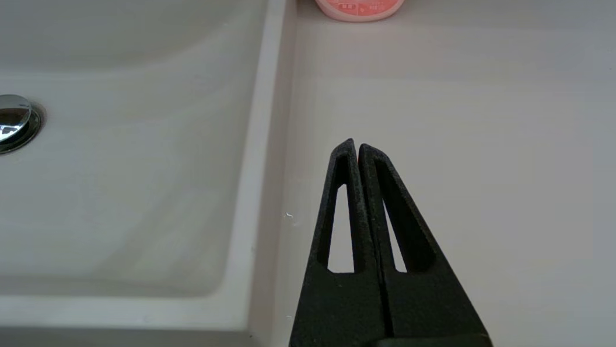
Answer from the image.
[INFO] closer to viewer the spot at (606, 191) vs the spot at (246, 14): spot at (606, 191)
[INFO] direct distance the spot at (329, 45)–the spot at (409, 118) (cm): 11.4
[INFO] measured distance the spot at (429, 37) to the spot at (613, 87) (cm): 17.7
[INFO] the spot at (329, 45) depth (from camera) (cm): 36.7
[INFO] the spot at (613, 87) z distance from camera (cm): 32.5
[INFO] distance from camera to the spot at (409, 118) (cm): 31.9
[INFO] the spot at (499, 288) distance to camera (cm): 24.6
